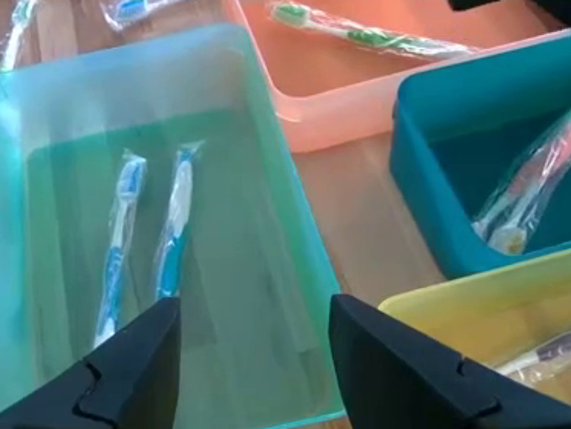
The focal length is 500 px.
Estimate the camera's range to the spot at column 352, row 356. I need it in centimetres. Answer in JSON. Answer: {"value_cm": 9.3}
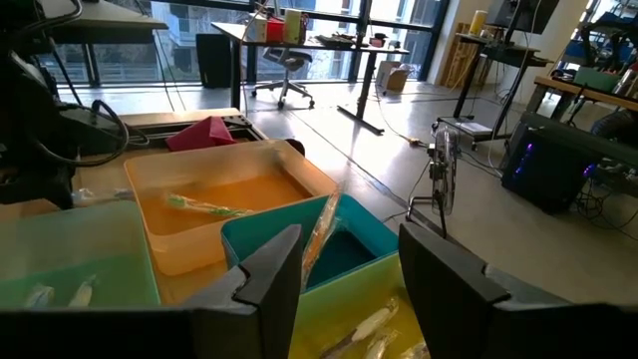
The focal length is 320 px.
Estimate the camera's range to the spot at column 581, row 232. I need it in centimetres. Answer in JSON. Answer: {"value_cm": 219.9}
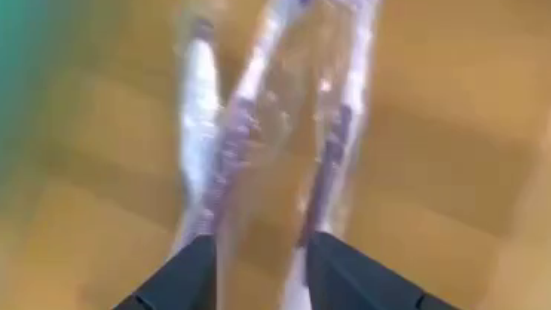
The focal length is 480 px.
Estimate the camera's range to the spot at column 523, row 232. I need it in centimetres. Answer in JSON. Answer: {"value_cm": 16.7}
